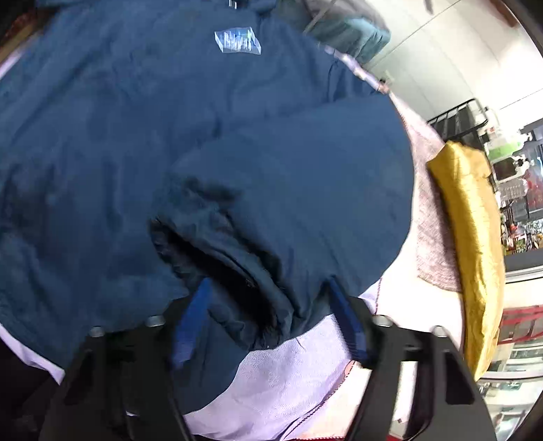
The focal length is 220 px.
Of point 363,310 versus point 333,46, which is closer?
point 363,310

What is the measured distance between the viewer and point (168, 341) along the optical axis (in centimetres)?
6.3

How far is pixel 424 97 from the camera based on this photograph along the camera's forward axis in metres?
0.847

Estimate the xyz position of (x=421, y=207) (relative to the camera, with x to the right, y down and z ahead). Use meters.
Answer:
(0.269, -0.025, 0.318)

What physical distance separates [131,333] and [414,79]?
4.719 feet

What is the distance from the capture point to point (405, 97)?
947 millimetres

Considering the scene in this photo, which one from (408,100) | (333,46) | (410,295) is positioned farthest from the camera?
(408,100)

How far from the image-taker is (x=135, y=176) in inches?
5.89

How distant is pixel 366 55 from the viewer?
0.728 metres

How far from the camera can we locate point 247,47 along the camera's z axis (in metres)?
0.216

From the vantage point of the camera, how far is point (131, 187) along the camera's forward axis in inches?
5.75

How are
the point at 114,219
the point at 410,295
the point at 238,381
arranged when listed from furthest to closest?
the point at 410,295 > the point at 238,381 > the point at 114,219

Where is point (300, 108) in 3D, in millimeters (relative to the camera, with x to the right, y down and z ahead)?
(32, -122, 211)

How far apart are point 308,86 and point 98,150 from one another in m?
0.243

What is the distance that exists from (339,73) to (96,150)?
0.330m

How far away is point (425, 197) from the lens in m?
0.329

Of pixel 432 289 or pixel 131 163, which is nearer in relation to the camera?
pixel 131 163

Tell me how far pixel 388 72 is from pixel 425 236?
1.187m

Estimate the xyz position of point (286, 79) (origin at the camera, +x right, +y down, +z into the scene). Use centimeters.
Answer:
(1.9, -17.3, 22.4)

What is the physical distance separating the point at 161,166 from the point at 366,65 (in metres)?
1.430

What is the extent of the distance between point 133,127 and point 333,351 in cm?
30.2

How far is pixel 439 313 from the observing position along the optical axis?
0.888 ft

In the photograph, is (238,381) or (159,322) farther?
(238,381)
